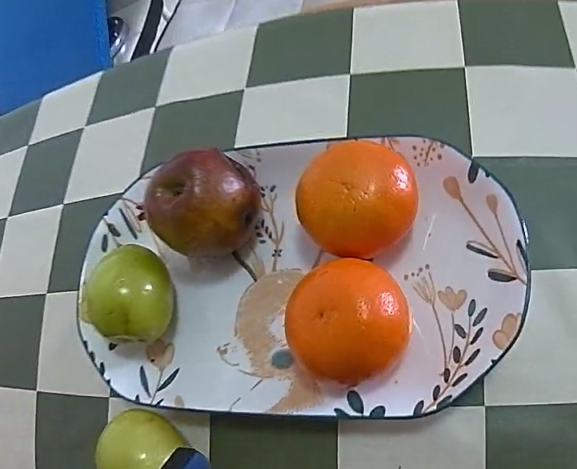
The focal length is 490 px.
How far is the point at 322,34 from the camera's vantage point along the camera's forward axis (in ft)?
1.189

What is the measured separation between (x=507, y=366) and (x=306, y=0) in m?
0.767

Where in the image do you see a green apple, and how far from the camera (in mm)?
(129, 292), 264 mm

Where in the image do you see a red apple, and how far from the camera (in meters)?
(202, 214), 0.258 meters

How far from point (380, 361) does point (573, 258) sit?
5.10 inches

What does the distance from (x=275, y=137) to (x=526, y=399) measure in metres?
0.231

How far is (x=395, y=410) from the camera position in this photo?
0.724ft

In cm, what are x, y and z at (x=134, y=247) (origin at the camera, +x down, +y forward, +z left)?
(0.5, 28.4, 9.2)

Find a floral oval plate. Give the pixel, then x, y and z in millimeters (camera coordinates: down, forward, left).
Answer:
[481,222], at (-8, 252, -103)

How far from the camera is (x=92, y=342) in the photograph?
0.960 feet

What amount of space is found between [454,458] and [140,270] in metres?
0.200

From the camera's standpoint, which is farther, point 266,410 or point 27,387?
point 27,387

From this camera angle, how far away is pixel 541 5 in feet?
1.039

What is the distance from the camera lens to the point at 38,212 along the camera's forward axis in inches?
15.55

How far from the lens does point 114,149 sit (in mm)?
387

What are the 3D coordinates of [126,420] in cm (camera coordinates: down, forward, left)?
(9.8, 25.0, 9.4)

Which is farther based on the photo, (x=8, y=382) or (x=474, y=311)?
(x=8, y=382)

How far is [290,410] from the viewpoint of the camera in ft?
0.778

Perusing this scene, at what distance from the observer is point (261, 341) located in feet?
0.907

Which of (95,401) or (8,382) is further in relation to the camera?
(8,382)
